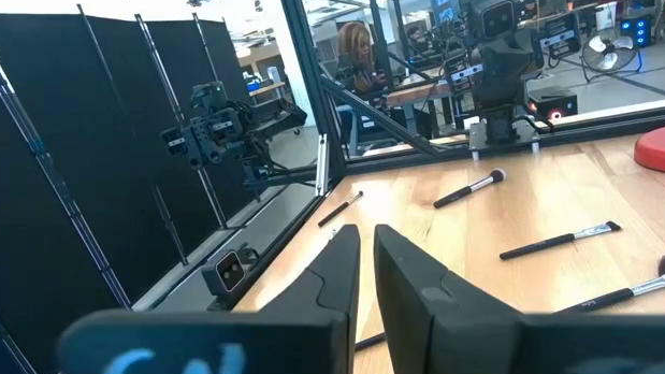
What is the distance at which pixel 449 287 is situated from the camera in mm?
67

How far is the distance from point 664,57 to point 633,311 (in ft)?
13.138

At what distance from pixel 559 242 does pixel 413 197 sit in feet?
0.818

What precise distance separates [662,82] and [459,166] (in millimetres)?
3330

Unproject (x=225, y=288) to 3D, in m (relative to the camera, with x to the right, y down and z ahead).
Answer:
(-0.144, 0.136, 0.467)

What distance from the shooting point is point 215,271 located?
45.7 centimetres

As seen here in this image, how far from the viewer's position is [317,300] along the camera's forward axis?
0.203 feet

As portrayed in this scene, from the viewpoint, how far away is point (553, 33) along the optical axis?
49.5 centimetres

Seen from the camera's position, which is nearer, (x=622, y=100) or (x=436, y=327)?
(x=436, y=327)

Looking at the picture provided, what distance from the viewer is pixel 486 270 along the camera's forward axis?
1.207 feet

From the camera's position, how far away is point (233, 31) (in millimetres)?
3682

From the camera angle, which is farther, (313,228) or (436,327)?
(313,228)

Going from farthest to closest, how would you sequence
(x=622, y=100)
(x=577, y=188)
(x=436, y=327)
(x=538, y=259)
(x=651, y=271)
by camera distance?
(x=622, y=100), (x=577, y=188), (x=538, y=259), (x=651, y=271), (x=436, y=327)

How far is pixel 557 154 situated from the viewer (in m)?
0.581

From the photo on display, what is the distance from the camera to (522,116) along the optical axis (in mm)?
658

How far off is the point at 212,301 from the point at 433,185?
40.3 cm

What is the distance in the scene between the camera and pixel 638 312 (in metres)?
0.275

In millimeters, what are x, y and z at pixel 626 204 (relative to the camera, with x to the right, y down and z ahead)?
(346, 21, 402)

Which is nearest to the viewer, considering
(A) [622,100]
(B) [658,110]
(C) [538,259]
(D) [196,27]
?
(C) [538,259]

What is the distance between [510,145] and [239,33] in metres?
3.660

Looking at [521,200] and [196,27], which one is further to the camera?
[196,27]

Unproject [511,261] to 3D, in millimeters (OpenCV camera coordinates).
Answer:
(193, 80, 370)

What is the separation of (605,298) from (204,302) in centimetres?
46.5
